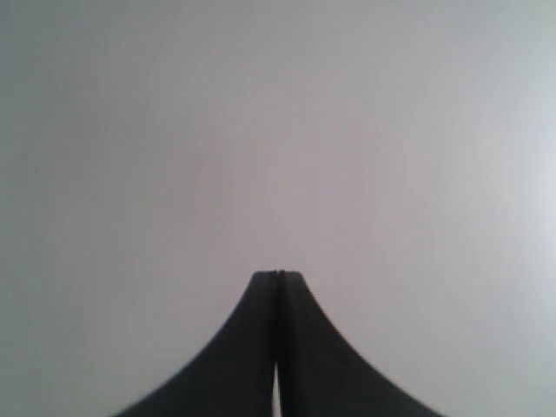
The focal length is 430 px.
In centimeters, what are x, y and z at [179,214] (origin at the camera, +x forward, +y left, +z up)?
(34.3, 7.8, -2.0)

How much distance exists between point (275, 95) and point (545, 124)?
0.752 ft

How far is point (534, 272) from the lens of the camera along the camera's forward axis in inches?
13.68

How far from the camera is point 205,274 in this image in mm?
338

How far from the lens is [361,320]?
0.34m

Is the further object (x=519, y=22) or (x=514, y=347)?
(x=519, y=22)

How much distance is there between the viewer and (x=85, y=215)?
341mm

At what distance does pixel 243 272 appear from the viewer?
340 millimetres

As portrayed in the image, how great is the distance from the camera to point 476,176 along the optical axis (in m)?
0.36

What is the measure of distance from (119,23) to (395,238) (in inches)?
11.51

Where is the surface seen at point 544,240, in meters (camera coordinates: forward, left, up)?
(0.351, -0.218, -0.041)

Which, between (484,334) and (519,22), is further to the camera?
(519,22)

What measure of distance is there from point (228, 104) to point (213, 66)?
36 mm

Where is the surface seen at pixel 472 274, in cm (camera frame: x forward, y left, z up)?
(34.6, -15.7, -6.8)

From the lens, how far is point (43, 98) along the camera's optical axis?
1.159 ft

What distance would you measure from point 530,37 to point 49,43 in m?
0.41

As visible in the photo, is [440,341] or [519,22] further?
[519,22]

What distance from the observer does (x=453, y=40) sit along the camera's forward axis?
374mm

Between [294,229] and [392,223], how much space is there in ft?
0.26

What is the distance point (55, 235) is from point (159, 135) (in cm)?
11.2

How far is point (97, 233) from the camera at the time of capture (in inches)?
13.37
